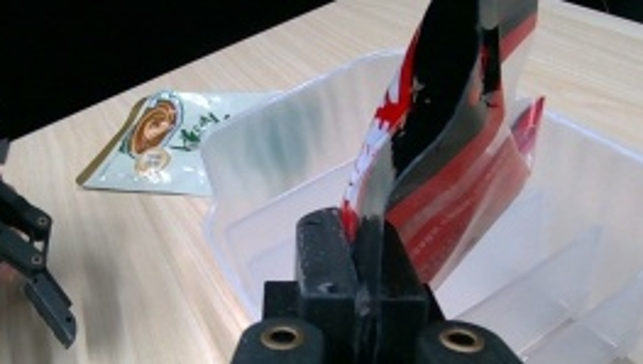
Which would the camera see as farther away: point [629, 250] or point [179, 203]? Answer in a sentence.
Point [179, 203] sits farther back.

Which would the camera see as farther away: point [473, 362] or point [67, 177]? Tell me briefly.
Probably point [67, 177].

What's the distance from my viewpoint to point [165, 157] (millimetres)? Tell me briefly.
Roughly 409 millimetres.

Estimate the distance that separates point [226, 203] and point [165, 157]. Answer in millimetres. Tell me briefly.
About 147 millimetres apart.

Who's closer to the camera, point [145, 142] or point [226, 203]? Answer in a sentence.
Pretty sure it's point [226, 203].

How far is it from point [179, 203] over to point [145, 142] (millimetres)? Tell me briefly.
approx 78 millimetres

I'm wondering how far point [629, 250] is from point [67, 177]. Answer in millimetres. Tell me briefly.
roughly 397 millimetres

